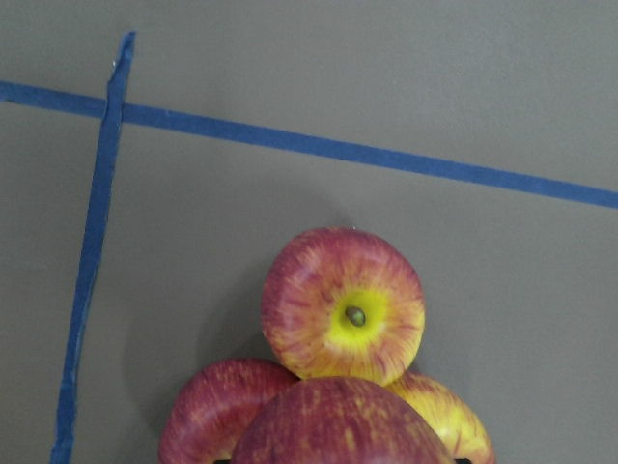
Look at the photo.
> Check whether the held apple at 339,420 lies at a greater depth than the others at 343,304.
No.
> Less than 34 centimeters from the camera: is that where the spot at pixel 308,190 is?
Yes.
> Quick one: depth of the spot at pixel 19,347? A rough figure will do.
It's roughly 21 centimeters from the lens.
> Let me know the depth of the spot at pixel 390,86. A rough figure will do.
24 centimeters or so.
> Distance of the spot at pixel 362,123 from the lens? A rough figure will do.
That's 23 centimeters.
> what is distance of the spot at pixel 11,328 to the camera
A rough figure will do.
21 centimeters or so.
